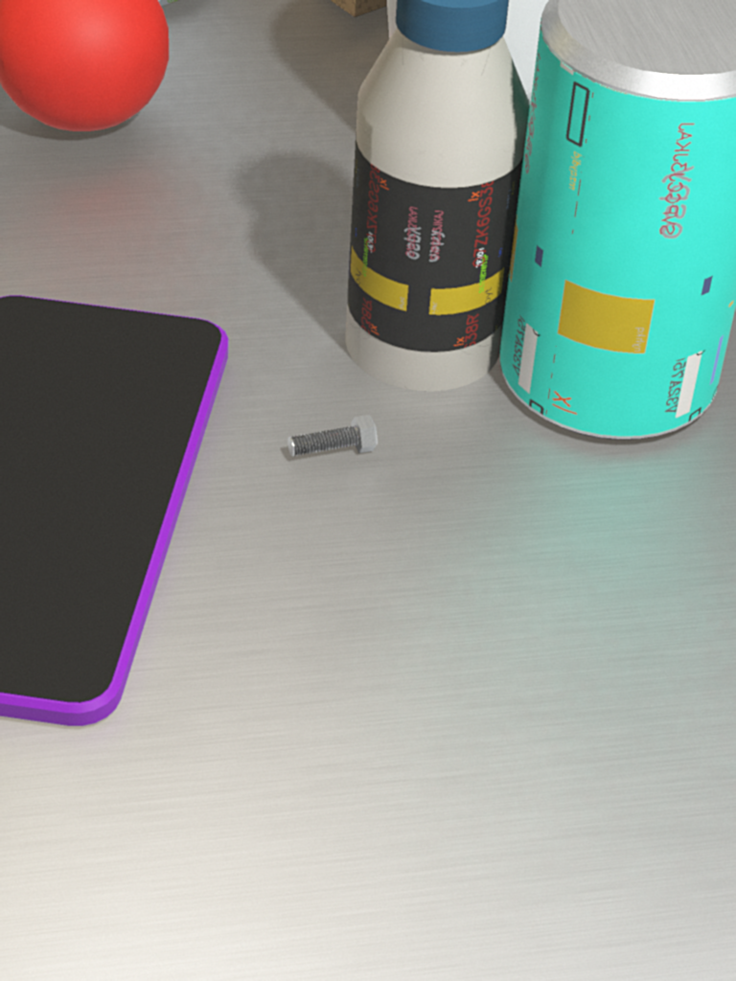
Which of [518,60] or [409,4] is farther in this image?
[518,60]

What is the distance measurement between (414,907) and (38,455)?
6.86 inches

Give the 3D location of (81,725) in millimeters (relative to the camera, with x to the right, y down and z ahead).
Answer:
(-71, 58, 484)

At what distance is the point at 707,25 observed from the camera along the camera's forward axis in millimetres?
511

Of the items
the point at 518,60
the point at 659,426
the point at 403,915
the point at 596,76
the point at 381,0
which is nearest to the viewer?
the point at 403,915

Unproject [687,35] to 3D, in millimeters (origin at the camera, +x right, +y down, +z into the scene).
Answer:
(82, -117, 506)

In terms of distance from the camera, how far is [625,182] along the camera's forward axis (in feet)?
1.68

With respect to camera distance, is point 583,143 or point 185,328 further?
point 185,328

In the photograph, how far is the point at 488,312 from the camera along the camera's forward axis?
1.887ft

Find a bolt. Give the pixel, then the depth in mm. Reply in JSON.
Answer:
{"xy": [337, 438], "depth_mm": 560}

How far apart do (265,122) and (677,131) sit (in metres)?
0.23

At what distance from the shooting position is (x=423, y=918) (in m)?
0.45

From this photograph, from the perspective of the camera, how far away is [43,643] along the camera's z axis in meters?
0.49

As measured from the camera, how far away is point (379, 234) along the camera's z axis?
55.5 centimetres

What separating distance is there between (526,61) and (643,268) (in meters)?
0.12

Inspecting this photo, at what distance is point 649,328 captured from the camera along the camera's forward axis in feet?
1.78

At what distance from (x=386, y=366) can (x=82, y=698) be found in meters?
0.15

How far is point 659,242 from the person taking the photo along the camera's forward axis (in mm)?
522
